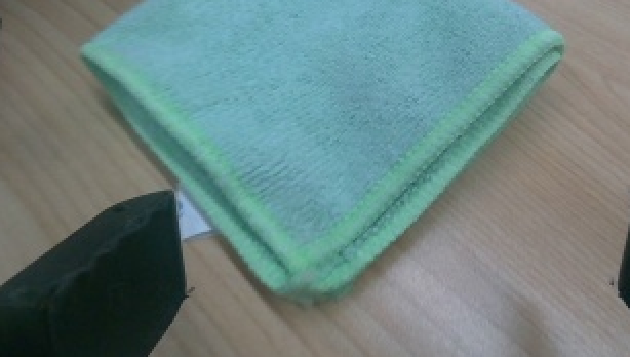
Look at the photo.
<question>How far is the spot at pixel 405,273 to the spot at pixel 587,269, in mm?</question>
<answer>Approximately 54 millimeters.</answer>
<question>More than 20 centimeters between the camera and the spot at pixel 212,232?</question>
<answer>No.</answer>
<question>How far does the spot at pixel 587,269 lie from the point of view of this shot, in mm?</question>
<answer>Approximately 124 millimeters.</answer>
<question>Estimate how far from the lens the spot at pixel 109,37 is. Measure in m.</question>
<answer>Approximately 0.162 meters.</answer>
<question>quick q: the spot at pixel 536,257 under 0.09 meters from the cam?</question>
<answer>No.</answer>
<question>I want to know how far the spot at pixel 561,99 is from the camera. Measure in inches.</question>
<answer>Approximately 6.1 inches.</answer>
